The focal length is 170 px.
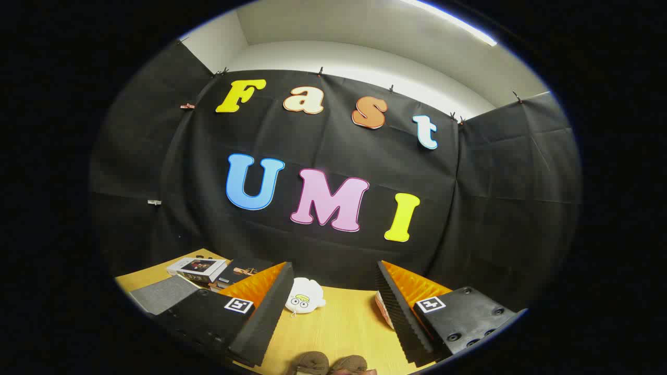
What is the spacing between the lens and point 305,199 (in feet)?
2.851

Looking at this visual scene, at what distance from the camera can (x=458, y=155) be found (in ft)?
3.277

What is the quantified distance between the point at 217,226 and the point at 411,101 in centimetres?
156.6

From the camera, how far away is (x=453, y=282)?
28.46 inches

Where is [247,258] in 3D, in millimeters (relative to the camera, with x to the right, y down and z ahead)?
(-406, 327, 637)

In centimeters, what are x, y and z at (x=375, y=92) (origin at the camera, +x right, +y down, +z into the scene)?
(25.1, -78.8, 94.2)

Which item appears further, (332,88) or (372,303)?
(332,88)

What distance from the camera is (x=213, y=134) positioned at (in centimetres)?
79.6

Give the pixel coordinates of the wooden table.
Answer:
(344, 328)

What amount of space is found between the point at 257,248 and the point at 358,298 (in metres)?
0.602

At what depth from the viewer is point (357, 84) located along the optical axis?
0.927 metres

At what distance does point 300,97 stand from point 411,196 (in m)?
0.961

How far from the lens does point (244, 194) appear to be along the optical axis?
0.827 metres

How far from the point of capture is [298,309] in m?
0.446

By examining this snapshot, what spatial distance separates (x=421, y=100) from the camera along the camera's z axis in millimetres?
1021

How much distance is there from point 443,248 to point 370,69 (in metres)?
1.617

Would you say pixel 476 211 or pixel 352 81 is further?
pixel 352 81

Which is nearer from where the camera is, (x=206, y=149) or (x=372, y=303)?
(x=372, y=303)
